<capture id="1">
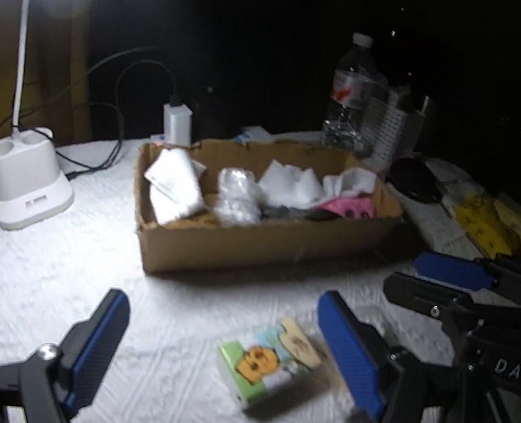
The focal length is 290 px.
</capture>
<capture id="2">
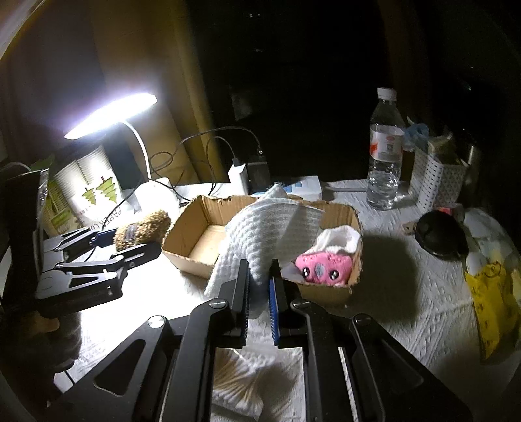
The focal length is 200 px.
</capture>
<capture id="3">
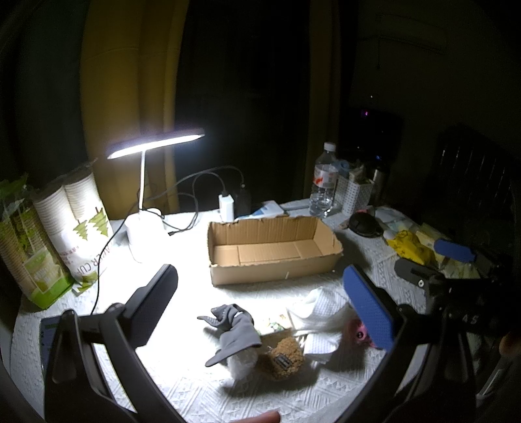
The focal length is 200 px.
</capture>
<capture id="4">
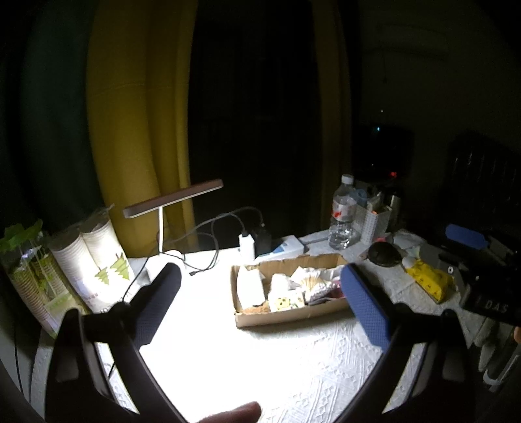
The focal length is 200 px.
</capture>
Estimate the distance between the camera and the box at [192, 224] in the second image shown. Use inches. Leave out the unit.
13.1
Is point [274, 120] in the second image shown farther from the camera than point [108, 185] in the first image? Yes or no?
yes
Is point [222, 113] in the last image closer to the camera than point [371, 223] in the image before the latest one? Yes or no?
no
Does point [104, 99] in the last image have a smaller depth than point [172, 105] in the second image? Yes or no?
yes
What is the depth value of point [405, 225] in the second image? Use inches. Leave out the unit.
11.0
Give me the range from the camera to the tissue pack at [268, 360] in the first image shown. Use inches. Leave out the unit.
7.0
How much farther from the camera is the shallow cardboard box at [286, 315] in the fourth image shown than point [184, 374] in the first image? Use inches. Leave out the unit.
5.9
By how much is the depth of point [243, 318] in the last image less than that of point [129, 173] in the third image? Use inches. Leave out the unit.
6.0
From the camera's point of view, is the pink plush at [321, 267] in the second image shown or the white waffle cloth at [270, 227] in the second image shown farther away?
pink plush
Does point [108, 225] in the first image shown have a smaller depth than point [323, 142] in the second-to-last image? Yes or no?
yes
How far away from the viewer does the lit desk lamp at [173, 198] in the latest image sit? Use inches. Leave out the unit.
9.6
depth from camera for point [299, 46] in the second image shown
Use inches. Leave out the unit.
17.4
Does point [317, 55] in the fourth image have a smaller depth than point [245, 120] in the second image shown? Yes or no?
no
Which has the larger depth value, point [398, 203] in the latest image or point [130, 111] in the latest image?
point [398, 203] in the latest image
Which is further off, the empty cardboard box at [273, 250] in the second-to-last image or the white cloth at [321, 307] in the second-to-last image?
empty cardboard box
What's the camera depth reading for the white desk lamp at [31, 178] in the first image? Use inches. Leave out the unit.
10.2
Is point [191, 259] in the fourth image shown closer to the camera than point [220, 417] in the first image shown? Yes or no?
no
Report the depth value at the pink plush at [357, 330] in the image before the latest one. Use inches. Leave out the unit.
9.9
